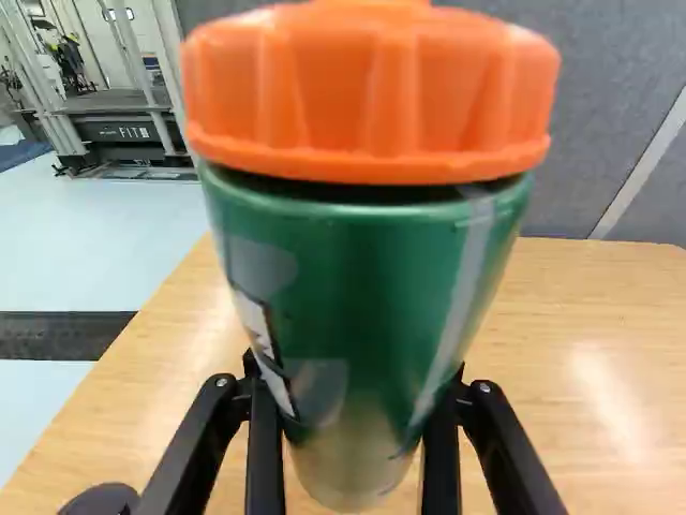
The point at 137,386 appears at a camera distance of 0.295 m.
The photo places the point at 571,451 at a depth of 0.259 m.
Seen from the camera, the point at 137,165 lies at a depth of 2.613 m.
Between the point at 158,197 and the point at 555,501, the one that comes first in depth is the point at 555,501.
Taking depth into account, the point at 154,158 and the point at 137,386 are 2.886 m apart.
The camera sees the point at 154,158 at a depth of 2.387 m.
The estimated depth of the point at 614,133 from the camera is 0.449 m.
